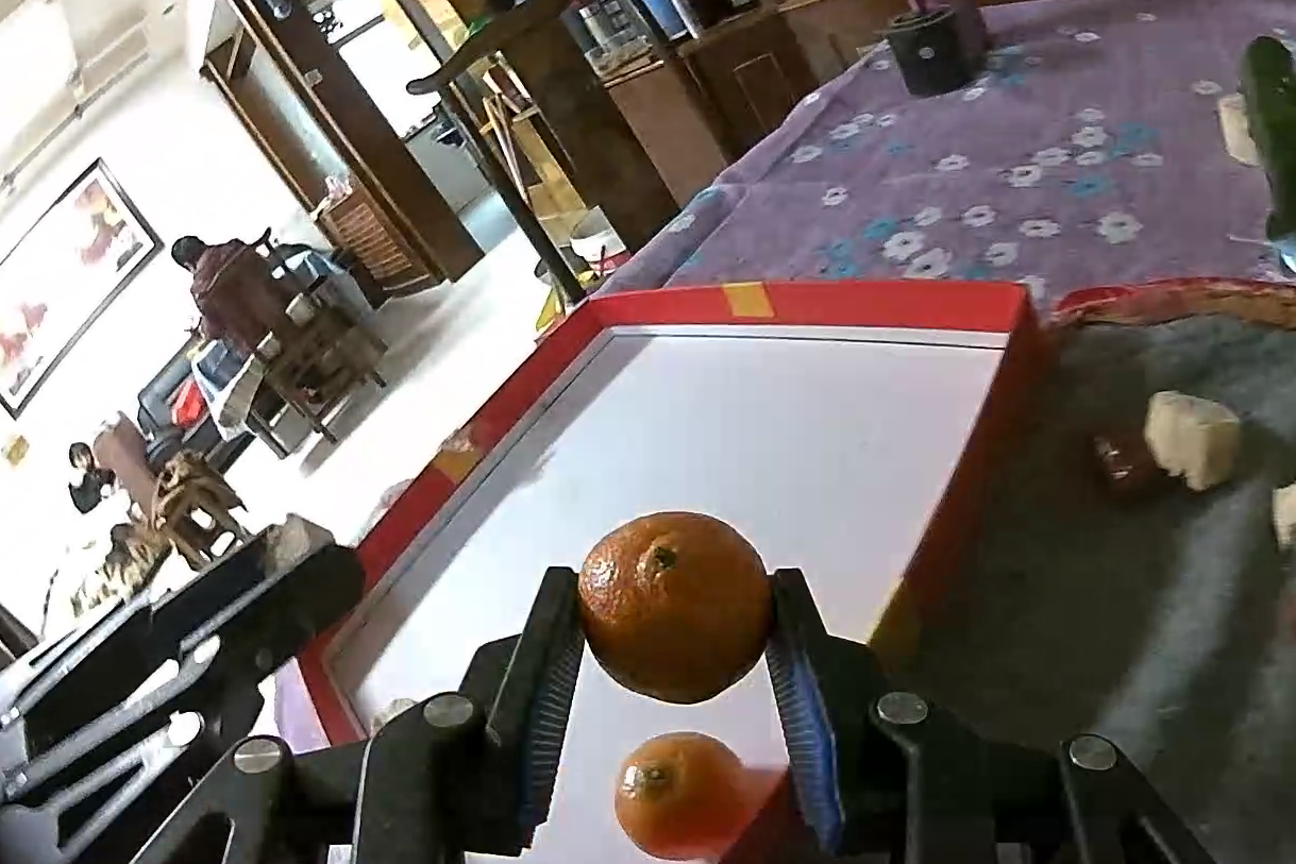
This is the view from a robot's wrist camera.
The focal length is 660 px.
Judging by the image, how wide do you think the orange at (672, 590) is?
A: 5mm B: 31mm C: 9mm D: 17mm
Answer:
B: 31mm
Of the orange at (672, 590) and the purple flowered cloth at (1079, 164), which has the smaller depth?
A: the purple flowered cloth B: the orange
Answer:
B: the orange
